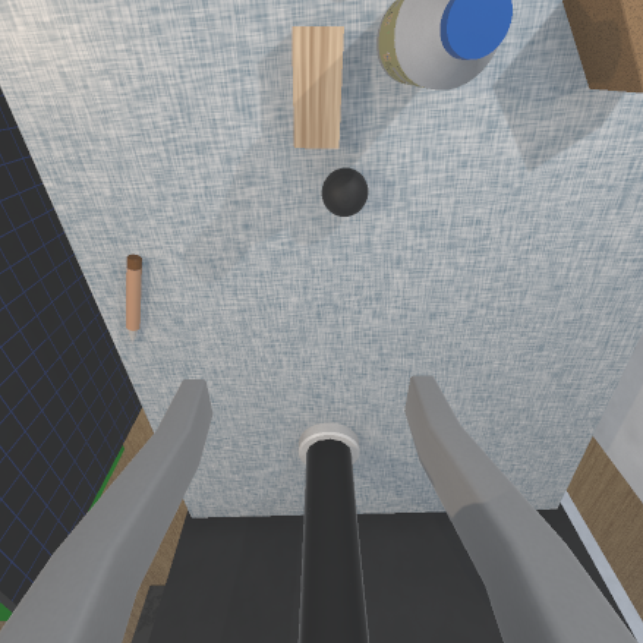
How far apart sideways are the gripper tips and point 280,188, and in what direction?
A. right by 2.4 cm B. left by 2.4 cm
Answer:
B.
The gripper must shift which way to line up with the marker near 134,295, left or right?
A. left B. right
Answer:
A.
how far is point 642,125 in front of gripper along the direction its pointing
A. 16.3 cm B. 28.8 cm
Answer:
B.
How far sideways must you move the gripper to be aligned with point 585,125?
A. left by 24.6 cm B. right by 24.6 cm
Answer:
B.
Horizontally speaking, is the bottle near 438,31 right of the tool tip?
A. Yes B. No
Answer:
A.
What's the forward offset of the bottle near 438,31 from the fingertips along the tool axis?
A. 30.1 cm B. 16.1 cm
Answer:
B.
